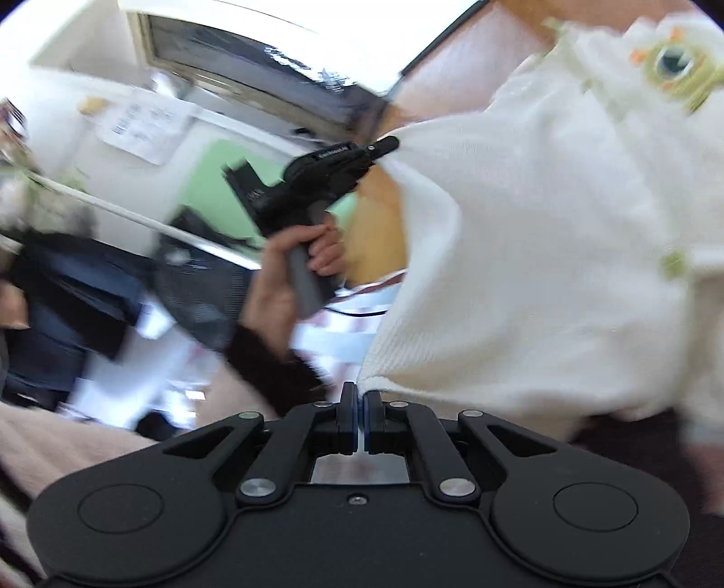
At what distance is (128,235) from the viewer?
3.091 ft

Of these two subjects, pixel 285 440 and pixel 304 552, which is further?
pixel 285 440

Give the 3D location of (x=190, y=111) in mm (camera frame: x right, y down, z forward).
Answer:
(-616, -751, 959)

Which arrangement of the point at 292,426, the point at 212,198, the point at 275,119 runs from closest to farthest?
1. the point at 292,426
2. the point at 212,198
3. the point at 275,119

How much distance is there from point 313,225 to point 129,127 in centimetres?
116.1

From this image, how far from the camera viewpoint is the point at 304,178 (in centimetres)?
31.6

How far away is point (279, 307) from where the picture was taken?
13.52 inches

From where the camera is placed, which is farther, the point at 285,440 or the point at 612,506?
the point at 285,440

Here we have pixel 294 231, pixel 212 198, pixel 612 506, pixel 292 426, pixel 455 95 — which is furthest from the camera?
pixel 212 198

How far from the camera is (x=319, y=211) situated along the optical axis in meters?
0.34

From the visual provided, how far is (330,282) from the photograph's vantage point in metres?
0.34

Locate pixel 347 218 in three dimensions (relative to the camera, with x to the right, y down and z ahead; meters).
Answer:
(-0.032, -0.331, 1.134)

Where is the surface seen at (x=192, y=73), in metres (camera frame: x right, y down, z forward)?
(-1.209, -1.770, 1.761)

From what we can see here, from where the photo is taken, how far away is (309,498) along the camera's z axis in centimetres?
5.4

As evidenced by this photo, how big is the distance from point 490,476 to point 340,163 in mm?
332

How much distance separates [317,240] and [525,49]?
0.54 meters

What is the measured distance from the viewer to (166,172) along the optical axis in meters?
0.97

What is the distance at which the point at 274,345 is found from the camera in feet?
1.08

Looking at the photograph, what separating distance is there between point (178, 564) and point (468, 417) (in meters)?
0.08

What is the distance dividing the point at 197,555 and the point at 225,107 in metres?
2.56

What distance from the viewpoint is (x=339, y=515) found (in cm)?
5.0

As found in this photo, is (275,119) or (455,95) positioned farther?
(275,119)
